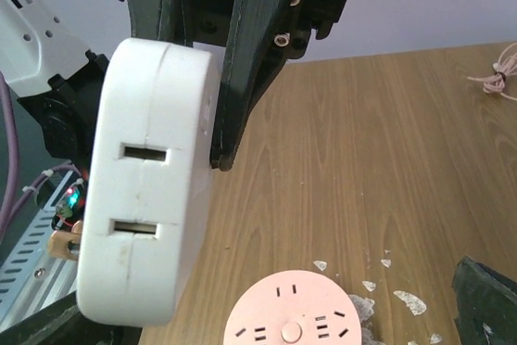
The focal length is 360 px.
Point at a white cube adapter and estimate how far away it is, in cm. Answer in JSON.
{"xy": [151, 171], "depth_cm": 6.1}
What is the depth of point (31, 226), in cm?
40.6
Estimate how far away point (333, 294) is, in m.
0.28
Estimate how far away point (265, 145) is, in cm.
46.1
